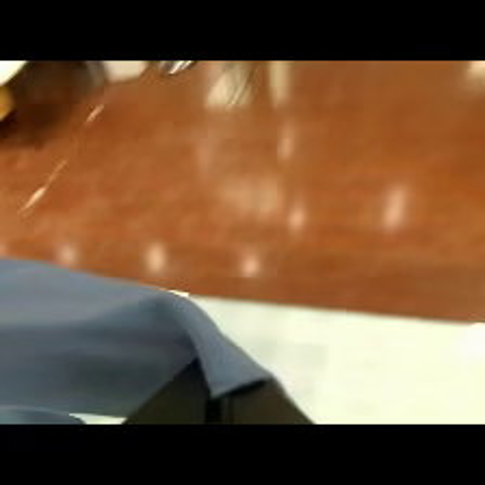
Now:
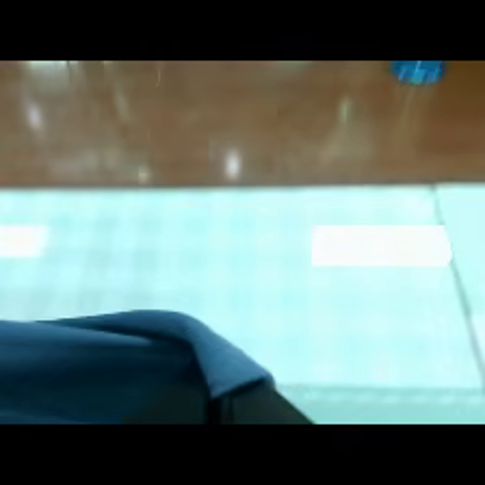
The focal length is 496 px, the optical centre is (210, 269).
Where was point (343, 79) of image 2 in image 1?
out of view
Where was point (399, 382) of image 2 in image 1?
out of view
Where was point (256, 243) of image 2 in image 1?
[384, 394]
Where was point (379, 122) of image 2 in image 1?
out of view
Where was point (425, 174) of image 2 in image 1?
out of view
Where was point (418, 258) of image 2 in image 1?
out of view
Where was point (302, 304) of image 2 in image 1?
out of view
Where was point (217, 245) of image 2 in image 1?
[335, 387]
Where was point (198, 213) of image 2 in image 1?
[318, 341]
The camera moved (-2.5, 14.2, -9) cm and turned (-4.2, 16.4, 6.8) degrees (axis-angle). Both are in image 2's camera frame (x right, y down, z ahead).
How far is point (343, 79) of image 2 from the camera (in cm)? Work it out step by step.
Match in image 1: out of view, so can't triangulate
Depth by eye ≈ 102.0 cm
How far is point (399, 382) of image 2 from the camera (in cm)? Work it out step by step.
Match in image 1: out of view, so can't triangulate
Depth by eye ≈ 66.2 cm
